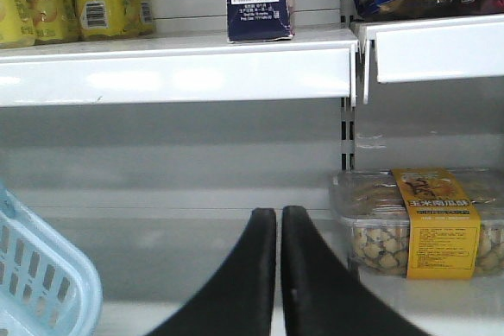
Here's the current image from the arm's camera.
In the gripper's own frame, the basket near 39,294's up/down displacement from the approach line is 196 mm down.
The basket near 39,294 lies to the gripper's left.
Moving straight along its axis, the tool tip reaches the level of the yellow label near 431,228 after 297 mm.
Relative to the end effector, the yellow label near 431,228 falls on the right.
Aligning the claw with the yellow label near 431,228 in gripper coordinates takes 175 mm right and 197 mm down.
